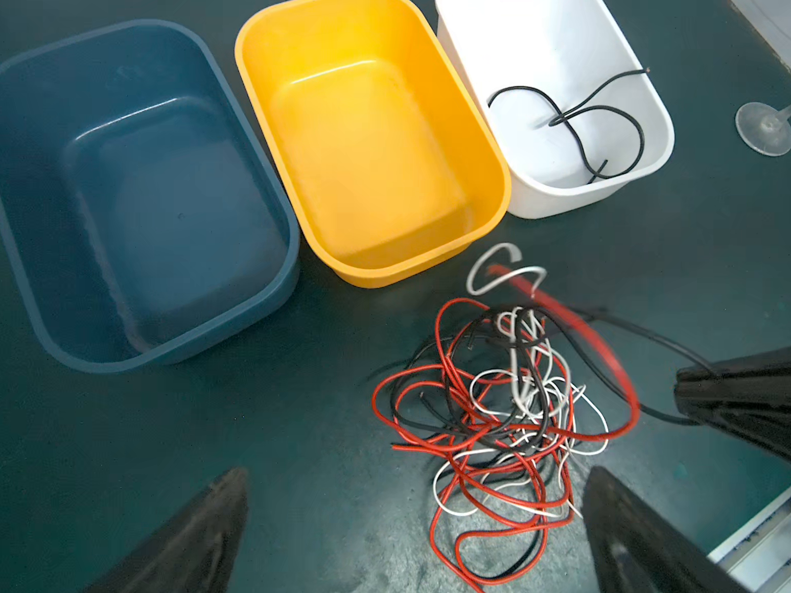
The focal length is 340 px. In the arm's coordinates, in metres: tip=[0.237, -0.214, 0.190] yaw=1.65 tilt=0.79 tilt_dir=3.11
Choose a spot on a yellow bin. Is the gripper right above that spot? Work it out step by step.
Yellow bin: pixel (390, 162)
Where the gripper would land: (388, 442)
Offset right in the picture: about -0.004 m
Offset up in the picture: about 0.233 m
Picture right, in the arm's axes = (cos(yaw), sin(yaw)) = (cos(1.65), sin(1.65)) = (-0.079, 0.997)
Picture up, in the arm's axes = (-sin(yaw), cos(yaw)) = (-0.997, -0.079)
Move = offset right * picture right + offset up * picture up = -0.004 * (-0.079, 0.997) + 0.233 * (-0.997, -0.079) = (-0.232, -0.022) m
New position = tip + move = (0.237, -0.214) + (-0.232, -0.022) = (0.005, -0.236) m
Distance to move = sqrt((-0.232)^2 + (-0.022)^2) = 0.233 m
Lined up (within 0.02 m)? 0.233 >= 0.02, so no
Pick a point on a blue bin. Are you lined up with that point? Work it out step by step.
Blue bin: pixel (144, 211)
Where the gripper would land: (388, 442)
Offset right in the picture: about -0.210 m
Offset up in the picture: about 0.171 m
Picture right, in the arm's axes = (cos(yaw), sin(yaw)) = (cos(1.65), sin(1.65)) = (-0.079, 0.997)
Picture up, in the arm's axes = (-sin(yaw), cos(yaw)) = (-0.997, -0.079)
Move = offset right * picture right + offset up * picture up = -0.210 * (-0.079, 0.997) + 0.171 * (-0.997, -0.079) = (-0.154, -0.223) m
New position = tip + move = (0.237, -0.214) + (-0.154, -0.223) = (0.083, -0.437) m
Distance to move = sqrt((-0.154)^2 + (-0.223)^2) = 0.271 m
Lined up (within 0.02 m)? 0.271 >= 0.02, so no
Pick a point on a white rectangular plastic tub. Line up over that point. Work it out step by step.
White rectangular plastic tub: pixel (553, 45)
Where the gripper would land: (388, 442)
Offset right in the picture: about 0.174 m
Offset up in the picture: about 0.382 m
Picture right, in the arm's axes = (cos(yaw), sin(yaw)) = (cos(1.65), sin(1.65)) = (-0.079, 0.997)
Picture up, in the arm's axes = (-sin(yaw), cos(yaw)) = (-0.997, -0.079)
Move = offset right * picture right + offset up * picture up = 0.174 * (-0.079, 0.997) + 0.382 * (-0.997, -0.079) = (-0.395, 0.143) m
New position = tip + move = (0.237, -0.214) + (-0.395, 0.143) = (-0.158, -0.071) m
Distance to move = sqrt((-0.395)^2 + 0.143^2) = 0.420 m
Lined up to begin with (within 0.02 m)? 0.420 >= 0.02, so no
